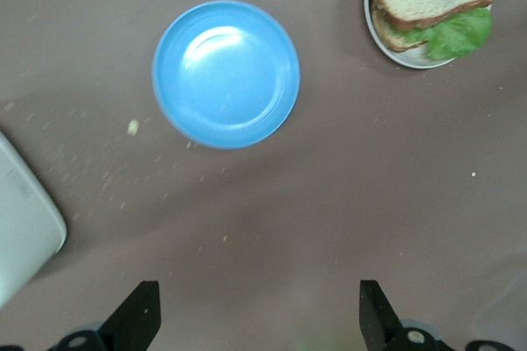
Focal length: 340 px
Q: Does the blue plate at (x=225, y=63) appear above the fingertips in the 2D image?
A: yes
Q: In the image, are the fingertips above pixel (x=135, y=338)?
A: yes
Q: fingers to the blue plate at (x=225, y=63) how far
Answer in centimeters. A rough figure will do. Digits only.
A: 38
